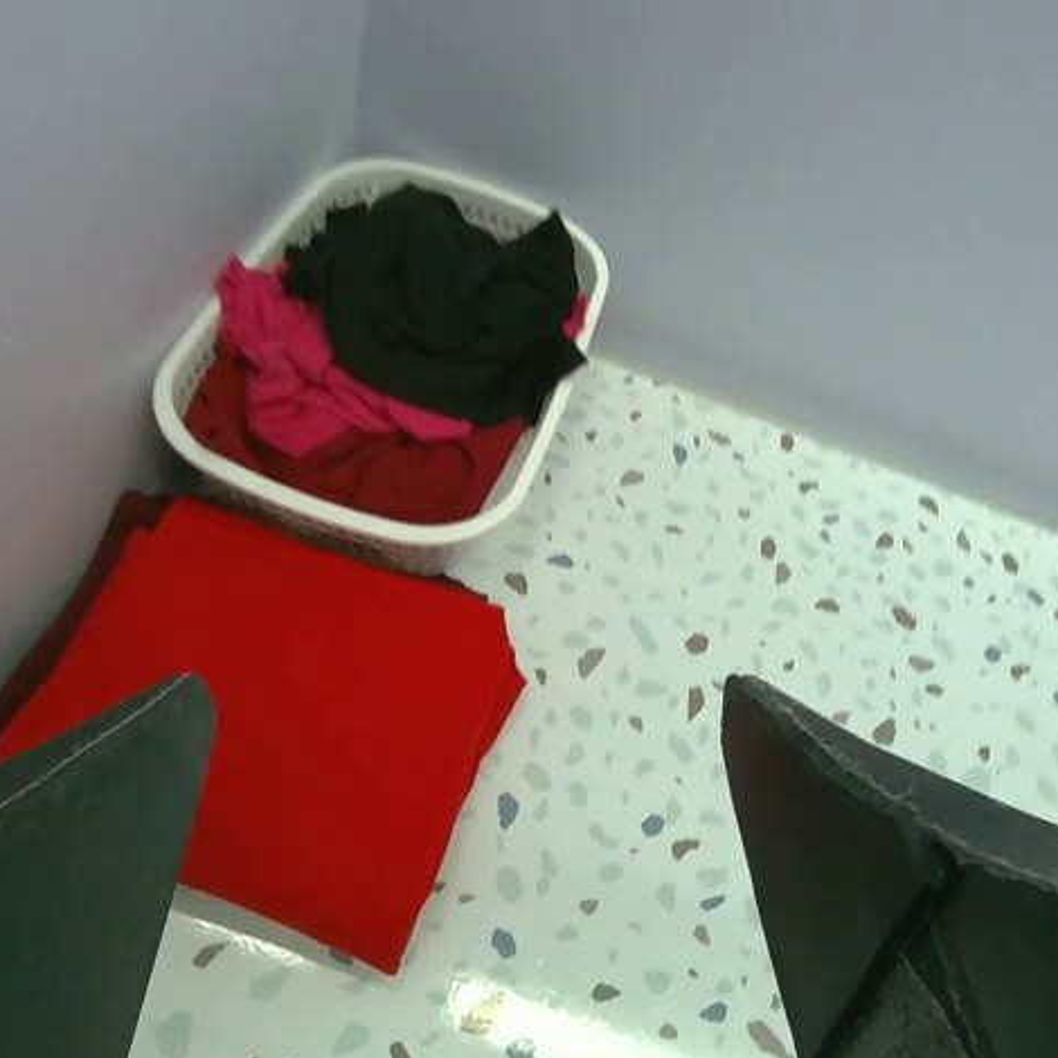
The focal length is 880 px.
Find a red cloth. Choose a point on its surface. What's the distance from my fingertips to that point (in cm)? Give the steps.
Where the fingertips would meet: at (463, 692), depth ≈ 14.8 cm
Red cloth: at (365, 685), depth ≈ 48.6 cm
Forward = object depth − fingertip depth = 48.6 − 14.8 = 33.8 cm
Right of the fingertips ≈ -7.3 cm
Down from the fingertips ≈ 5.2 cm
Distance = √(forward² + right² + down²) = √(33.8² + (-7.3)² + 5.2²) = 35.0 cm
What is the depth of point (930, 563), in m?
0.689
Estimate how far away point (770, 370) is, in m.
0.750
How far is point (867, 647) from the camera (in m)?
0.632
